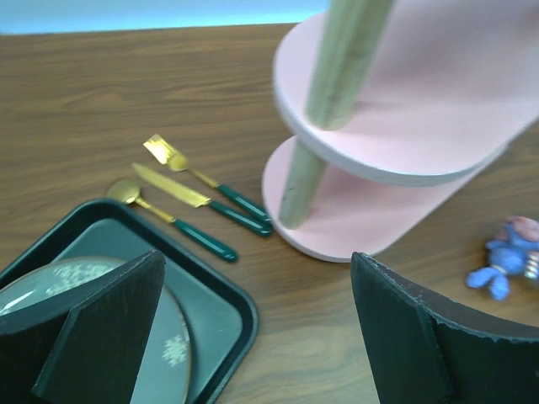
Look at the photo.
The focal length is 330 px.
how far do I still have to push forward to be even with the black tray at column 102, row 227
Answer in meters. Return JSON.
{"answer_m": 0.147}
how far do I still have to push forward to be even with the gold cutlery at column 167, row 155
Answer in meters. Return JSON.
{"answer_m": 0.248}
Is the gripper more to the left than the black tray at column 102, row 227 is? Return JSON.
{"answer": false}
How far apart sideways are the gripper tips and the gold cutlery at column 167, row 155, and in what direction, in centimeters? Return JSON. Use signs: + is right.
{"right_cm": -12.8}
